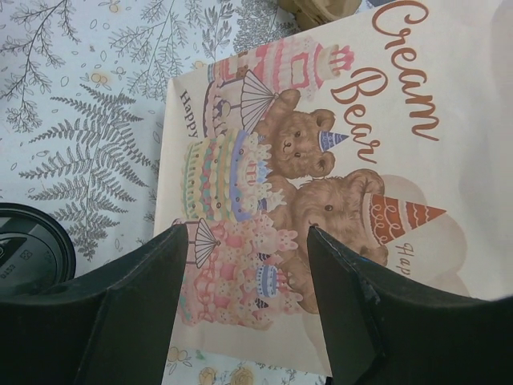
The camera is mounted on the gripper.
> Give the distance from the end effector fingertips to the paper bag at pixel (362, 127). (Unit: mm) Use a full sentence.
From the end effector fingertips to the paper bag at pixel (362, 127) it is 84 mm.
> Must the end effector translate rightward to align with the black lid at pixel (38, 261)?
No
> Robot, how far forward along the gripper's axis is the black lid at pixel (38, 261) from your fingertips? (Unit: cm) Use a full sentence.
For the fingertips to be even with the black lid at pixel (38, 261), the arm must advance 3.1 cm.
